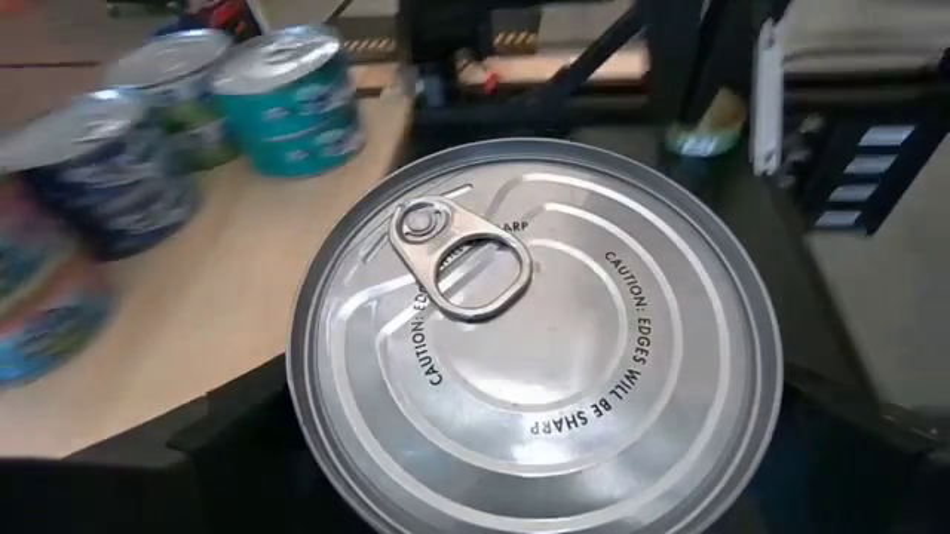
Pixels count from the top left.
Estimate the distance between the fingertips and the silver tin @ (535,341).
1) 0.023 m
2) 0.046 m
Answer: 1
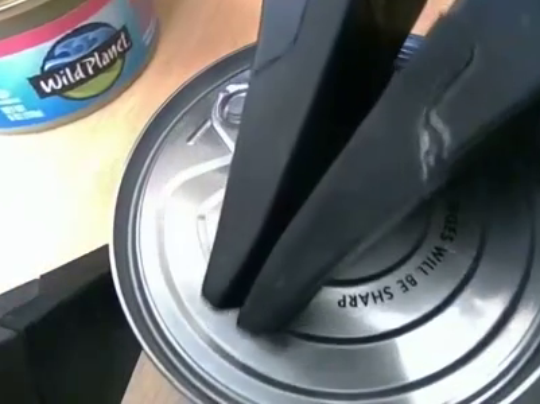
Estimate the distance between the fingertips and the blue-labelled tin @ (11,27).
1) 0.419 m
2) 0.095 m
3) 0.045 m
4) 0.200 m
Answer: 2
